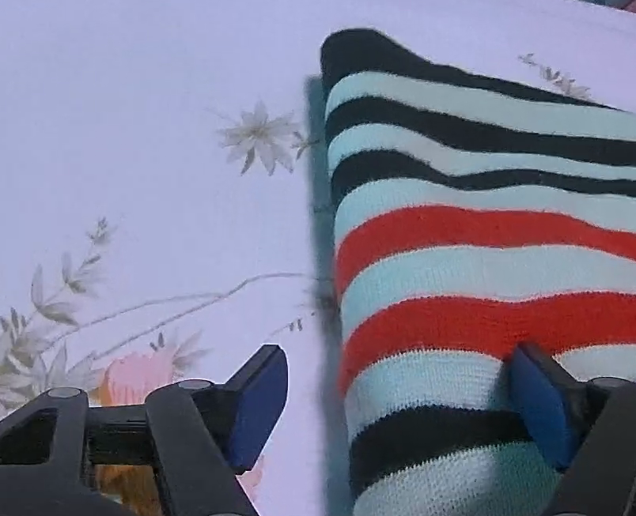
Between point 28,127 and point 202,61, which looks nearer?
point 28,127

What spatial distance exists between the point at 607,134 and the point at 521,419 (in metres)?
0.174

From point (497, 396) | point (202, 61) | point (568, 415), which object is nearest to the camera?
point (568, 415)

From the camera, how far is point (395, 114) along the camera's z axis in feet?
0.750

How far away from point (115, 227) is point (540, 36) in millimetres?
308

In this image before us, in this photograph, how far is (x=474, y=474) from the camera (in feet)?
0.404

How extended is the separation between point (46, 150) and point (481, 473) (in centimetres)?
21.7

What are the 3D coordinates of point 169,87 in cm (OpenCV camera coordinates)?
(-7.4, -8.2, 27.6)

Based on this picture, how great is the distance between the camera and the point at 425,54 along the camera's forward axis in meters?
0.326

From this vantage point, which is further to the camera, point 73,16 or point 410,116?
point 73,16

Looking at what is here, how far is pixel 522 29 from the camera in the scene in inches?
14.51

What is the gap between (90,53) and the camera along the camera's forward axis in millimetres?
286

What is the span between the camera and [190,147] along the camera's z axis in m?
0.253

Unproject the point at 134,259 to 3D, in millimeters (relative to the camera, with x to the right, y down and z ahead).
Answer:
(-68, 1, 212)

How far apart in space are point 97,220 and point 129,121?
61 mm

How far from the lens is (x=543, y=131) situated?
24.1cm

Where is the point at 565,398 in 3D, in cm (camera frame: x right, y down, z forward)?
(4.6, 2.7, 10.3)

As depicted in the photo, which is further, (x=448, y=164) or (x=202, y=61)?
(x=202, y=61)

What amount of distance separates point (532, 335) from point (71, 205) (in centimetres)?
17.8

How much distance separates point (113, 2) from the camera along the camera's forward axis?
324 mm

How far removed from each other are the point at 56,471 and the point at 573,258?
156 millimetres

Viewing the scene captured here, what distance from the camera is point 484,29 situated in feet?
1.185

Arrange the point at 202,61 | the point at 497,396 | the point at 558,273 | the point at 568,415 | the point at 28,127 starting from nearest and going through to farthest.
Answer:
the point at 568,415 → the point at 497,396 → the point at 558,273 → the point at 28,127 → the point at 202,61
